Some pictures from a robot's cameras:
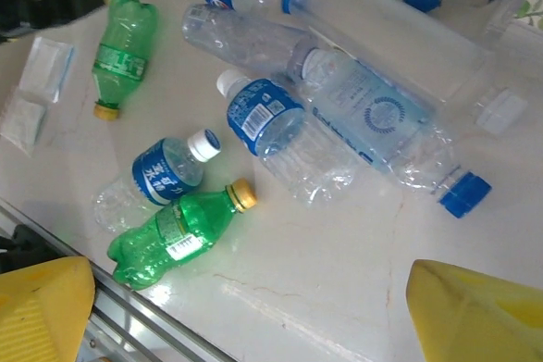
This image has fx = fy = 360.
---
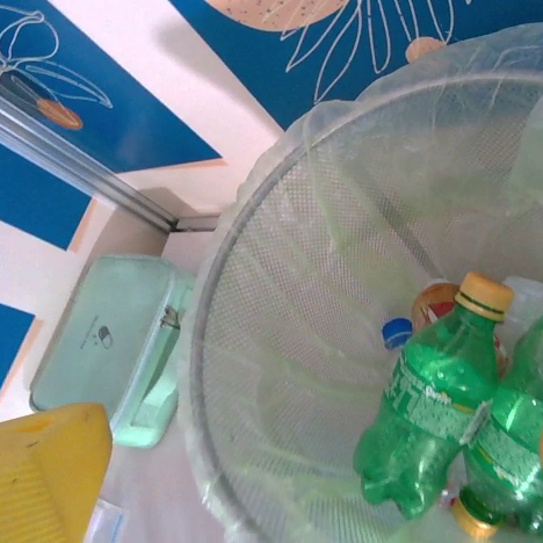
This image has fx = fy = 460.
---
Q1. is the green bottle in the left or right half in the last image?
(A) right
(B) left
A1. A

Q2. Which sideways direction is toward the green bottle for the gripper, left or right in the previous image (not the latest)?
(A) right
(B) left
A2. B

